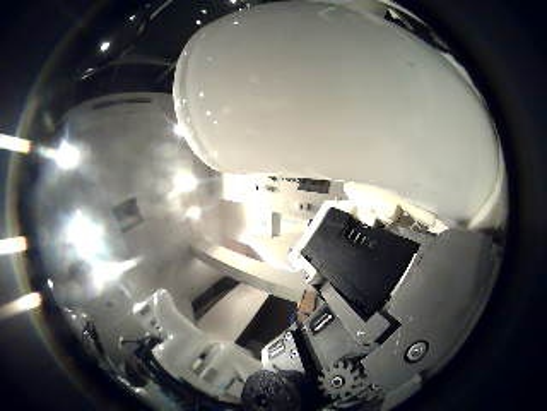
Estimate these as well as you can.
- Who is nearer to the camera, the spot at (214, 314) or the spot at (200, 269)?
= spot at (214, 314)
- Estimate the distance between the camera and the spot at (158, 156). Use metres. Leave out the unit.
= 2.15
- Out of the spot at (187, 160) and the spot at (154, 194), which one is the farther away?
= spot at (187, 160)
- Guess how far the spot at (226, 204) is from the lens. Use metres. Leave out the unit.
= 3.69
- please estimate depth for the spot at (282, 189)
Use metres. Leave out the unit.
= 2.94
